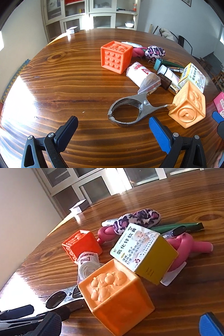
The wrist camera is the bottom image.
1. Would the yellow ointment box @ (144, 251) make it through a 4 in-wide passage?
Yes
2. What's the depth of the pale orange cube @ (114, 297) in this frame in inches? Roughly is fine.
6
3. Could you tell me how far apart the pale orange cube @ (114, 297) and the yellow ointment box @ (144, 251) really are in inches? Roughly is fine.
2
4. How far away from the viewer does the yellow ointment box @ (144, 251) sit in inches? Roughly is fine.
6
